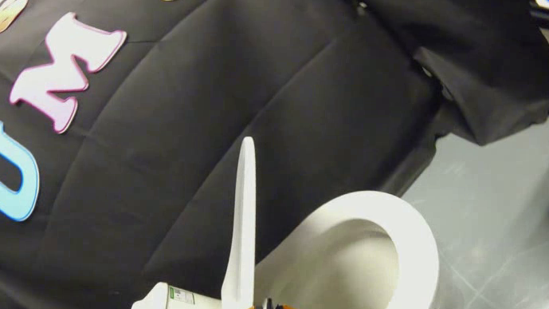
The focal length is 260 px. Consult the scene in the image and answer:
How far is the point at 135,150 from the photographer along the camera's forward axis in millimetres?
626

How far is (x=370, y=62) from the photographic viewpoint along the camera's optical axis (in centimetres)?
74.3

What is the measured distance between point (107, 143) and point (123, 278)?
0.504 meters

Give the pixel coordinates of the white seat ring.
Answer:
[419,251]

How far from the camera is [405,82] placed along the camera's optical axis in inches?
31.02

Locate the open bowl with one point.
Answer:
[345,281]

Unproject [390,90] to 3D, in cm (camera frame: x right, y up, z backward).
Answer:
(37.1, 25.5, -77.7)

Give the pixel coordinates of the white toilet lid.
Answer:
(245, 225)

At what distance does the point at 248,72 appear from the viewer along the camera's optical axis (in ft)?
2.181

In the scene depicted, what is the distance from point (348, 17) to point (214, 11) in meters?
0.395

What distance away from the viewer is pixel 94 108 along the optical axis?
0.575m

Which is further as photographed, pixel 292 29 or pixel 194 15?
pixel 292 29

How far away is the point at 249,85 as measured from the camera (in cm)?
67.2

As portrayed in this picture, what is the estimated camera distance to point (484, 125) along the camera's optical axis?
2.361ft

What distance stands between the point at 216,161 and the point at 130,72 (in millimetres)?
373

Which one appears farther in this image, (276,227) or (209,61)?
(276,227)

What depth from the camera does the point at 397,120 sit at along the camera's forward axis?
31.68 inches

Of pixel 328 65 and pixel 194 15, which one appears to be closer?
pixel 194 15

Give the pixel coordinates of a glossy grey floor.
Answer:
[508,225]

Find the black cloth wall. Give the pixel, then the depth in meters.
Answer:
[198, 113], 0.654 meters

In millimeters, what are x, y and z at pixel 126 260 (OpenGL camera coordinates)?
(-470, -358, -658)

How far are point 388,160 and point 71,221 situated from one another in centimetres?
104.6
